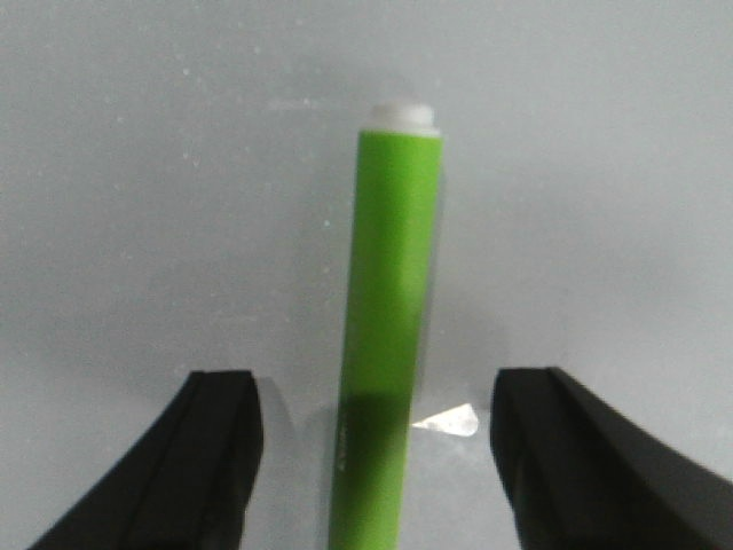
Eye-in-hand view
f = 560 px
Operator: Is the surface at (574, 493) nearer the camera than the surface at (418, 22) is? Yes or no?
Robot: yes
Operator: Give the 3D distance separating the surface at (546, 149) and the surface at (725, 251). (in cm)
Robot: approximately 4 cm
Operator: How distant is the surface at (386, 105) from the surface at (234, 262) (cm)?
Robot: approximately 4 cm
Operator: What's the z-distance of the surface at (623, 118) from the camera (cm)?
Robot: approximately 11 cm
